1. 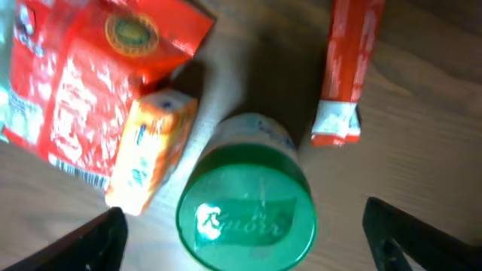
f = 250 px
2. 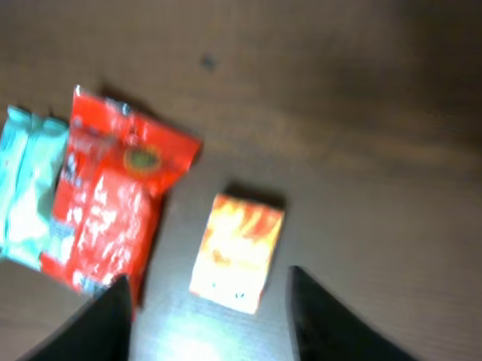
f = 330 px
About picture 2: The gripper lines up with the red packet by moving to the left.
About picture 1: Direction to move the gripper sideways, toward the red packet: left.
